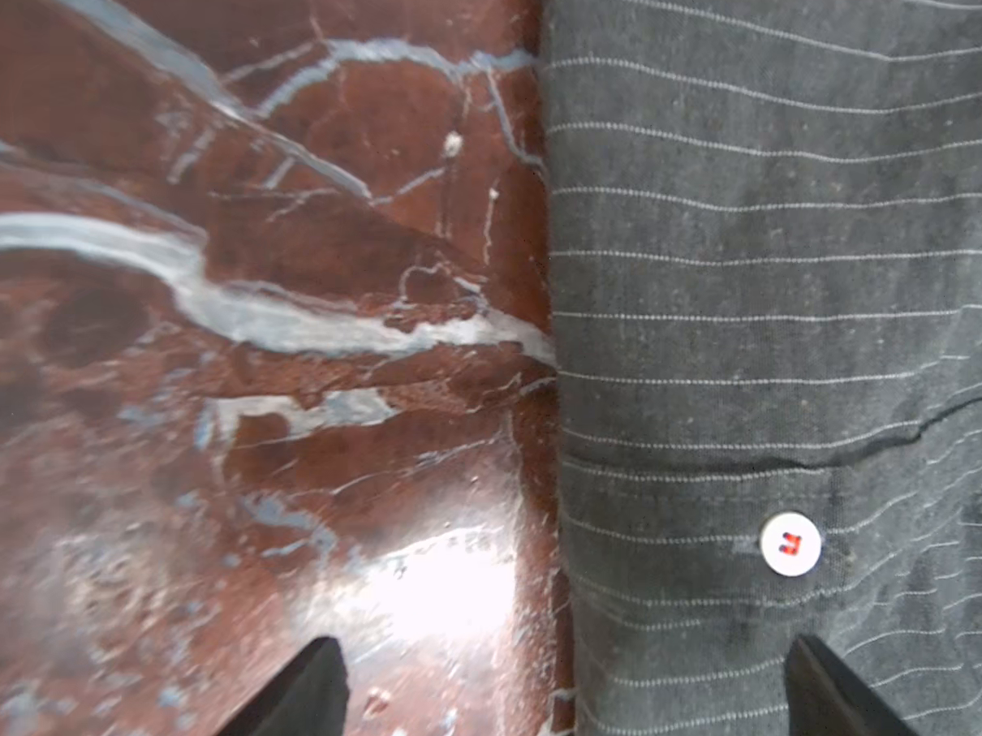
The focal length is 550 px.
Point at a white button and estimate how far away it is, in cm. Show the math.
Position in the image: (793, 544)
Edge pixels: (790, 512), (790, 576)
Size in the image = 576 - 512 = 64 px
Real size: about 1.3 cm
Depth = focal length * real size / size in the image = 550 * 1.3 / 64 = 11.2 cm
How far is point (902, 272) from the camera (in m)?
0.122
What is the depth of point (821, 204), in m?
0.122
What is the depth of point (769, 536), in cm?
12.0
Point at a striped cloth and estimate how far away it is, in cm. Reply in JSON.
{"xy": [906, 188], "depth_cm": 12.5}
